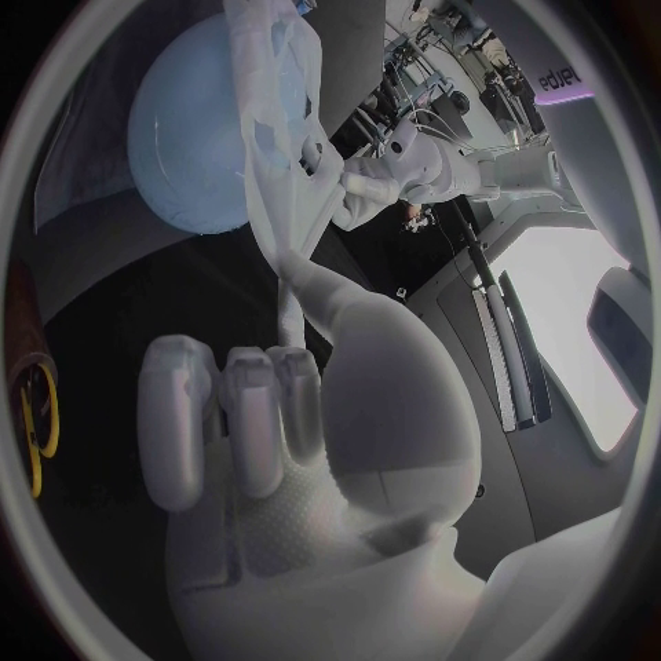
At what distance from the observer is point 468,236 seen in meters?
0.52

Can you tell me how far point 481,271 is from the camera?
1.561 ft

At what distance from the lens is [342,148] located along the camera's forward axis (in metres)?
1.42

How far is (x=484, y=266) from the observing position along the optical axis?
0.47 meters

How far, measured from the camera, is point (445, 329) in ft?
6.11

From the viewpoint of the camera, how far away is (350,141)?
1.36 metres

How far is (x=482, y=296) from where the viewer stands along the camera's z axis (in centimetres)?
46.3

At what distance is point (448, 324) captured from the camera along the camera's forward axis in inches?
73.62
